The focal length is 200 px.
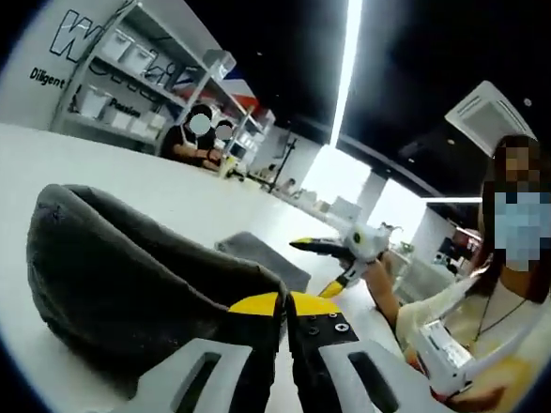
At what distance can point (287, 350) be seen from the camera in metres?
0.223

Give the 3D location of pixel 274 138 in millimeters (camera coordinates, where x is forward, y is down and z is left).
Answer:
(6244, -2217, 41)

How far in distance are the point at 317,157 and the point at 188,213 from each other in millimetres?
6294

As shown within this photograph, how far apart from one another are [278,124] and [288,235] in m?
5.968

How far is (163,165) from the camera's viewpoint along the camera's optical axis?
938 millimetres

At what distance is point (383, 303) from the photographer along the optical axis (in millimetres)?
461

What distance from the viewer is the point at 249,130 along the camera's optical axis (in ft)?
16.744

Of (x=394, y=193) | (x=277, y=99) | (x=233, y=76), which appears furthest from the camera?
(x=394, y=193)

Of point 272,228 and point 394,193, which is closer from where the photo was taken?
point 272,228

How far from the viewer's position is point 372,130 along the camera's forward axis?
163.48 inches

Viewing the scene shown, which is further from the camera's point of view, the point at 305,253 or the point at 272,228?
the point at 272,228

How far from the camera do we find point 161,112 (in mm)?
2465

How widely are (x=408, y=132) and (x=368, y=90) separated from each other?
130.1cm

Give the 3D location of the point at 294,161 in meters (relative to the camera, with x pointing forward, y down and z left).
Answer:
(6.542, -1.492, -0.623)

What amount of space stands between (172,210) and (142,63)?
6.280 feet

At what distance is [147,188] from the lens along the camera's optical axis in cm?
52.6

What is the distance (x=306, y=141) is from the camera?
21.293 ft

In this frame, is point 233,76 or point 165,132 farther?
point 233,76

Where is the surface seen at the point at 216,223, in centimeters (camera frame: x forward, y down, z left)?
(57.3, 5.1, 17.6)

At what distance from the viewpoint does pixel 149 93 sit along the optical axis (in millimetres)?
2045

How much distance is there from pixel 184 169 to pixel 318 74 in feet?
9.591

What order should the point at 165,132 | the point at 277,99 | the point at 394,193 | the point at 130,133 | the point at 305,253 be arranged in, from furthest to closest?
the point at 394,193
the point at 277,99
the point at 165,132
the point at 130,133
the point at 305,253

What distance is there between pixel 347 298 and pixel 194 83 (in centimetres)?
355.2
